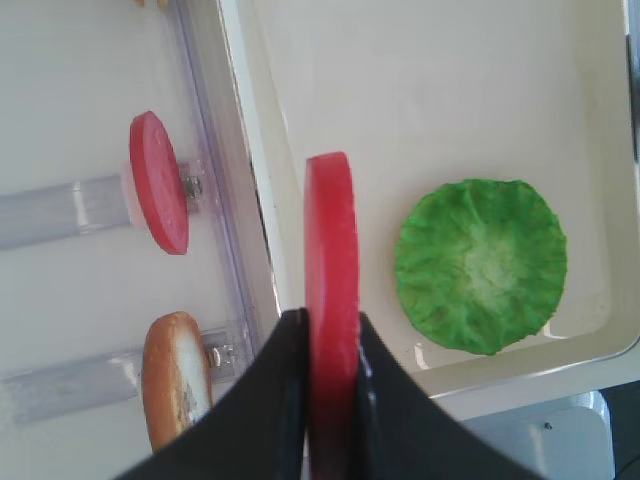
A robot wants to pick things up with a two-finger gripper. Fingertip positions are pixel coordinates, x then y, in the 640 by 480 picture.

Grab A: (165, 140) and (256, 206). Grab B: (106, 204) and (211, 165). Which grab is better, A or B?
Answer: B

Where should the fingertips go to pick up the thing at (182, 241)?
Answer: [[128, 190], [187, 179]]

